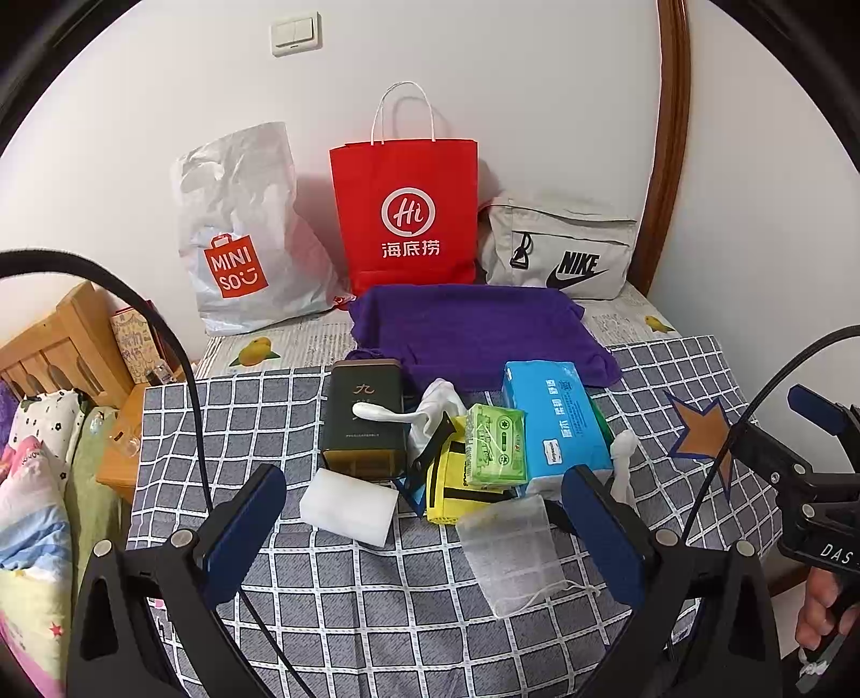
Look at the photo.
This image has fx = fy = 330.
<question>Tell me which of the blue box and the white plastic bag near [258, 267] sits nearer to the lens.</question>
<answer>The blue box.</answer>
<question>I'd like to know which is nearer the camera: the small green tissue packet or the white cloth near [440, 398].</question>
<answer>The small green tissue packet is nearer the lens.</answer>
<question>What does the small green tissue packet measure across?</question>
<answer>Something like 53 millimeters.</answer>
